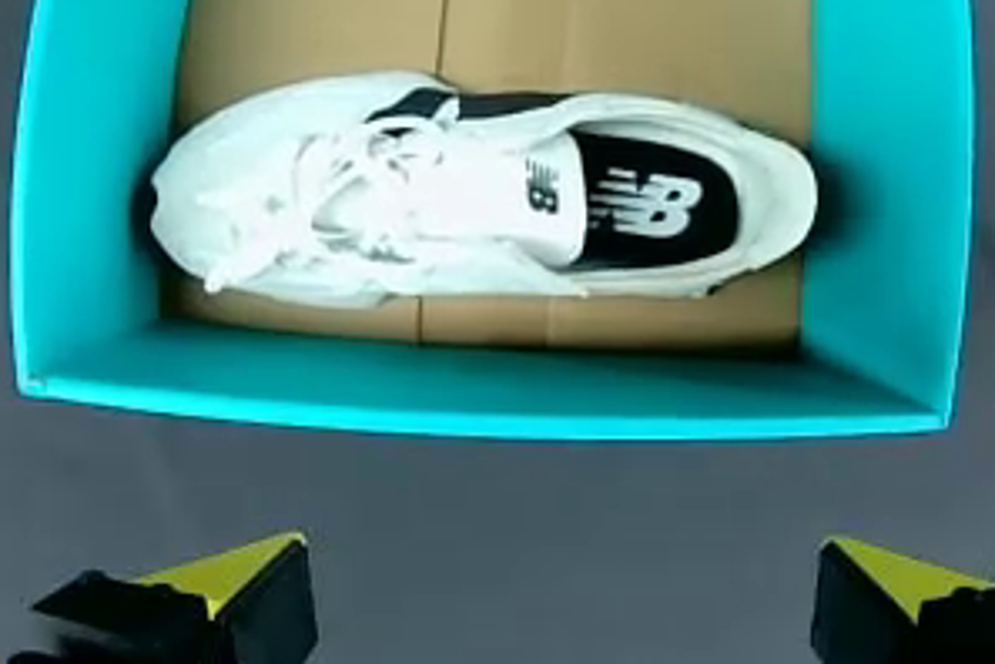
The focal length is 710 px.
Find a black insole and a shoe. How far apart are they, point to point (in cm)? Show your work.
Black insole: at (661, 202), depth ≈ 31.8 cm
Shoe: at (350, 189), depth ≈ 26.4 cm
Gap across the image ≈ 12.8 cm
Depth gap = 31.8 - 26.4 = 5.4 cm
Straight-line distance = √(gap across the image² + depth gap²) = √(12.8² + 5.4²) = 13.9 cm
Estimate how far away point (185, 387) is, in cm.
22.1
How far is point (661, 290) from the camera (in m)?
0.295
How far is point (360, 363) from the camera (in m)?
0.293
